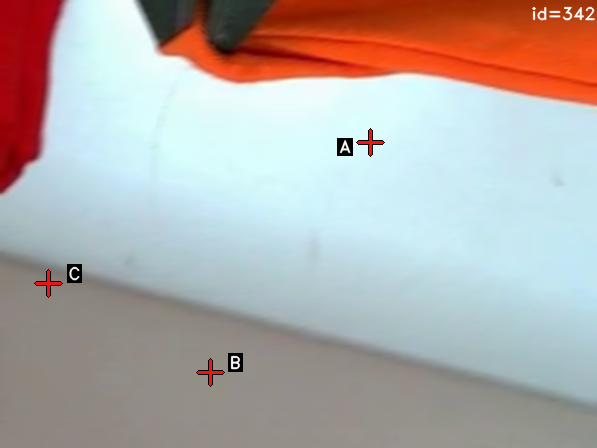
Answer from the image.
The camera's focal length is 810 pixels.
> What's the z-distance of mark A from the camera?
565 mm.
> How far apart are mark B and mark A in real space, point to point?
188 mm.
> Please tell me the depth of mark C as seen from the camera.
577 mm.
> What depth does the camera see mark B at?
554 mm.
